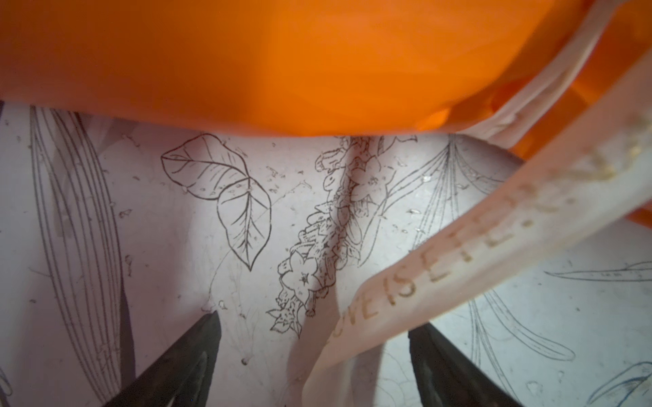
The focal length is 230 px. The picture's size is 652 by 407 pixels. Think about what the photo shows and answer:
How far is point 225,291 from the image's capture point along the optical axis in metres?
0.11

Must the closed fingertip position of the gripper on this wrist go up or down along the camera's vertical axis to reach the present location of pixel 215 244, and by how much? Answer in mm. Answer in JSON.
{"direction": "up", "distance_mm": 31}

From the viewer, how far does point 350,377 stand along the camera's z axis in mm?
108

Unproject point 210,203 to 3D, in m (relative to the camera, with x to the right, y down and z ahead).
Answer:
(-0.049, 0.002, 0.110)

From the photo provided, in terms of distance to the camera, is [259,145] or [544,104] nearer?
[544,104]

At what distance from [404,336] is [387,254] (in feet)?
0.12

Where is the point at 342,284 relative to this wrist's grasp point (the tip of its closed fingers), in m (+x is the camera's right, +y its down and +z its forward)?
(0.015, -0.013, 0.015)

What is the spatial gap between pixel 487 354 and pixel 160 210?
0.552 feet

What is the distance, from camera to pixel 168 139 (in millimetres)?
111

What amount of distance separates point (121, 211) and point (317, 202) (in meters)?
0.09

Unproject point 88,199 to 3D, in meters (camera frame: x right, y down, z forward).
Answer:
(-0.108, 0.001, 0.110)

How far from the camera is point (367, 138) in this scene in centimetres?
11.1

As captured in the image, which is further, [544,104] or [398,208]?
[398,208]

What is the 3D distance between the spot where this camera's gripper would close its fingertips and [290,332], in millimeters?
19

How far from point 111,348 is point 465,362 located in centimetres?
14.7

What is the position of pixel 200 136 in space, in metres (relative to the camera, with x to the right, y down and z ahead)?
(-0.054, -0.028, 0.111)

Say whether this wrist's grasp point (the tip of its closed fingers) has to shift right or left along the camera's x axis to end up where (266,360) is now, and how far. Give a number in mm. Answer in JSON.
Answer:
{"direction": "left", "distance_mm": 21}

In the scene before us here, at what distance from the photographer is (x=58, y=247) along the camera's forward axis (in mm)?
109

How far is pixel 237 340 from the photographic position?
0.11 meters

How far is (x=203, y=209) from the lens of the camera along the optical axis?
0.11 m

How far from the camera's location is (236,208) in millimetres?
110

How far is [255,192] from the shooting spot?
11.0cm

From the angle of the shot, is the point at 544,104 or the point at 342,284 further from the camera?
the point at 342,284

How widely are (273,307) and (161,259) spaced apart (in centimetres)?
5.8

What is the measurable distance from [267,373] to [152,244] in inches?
3.11
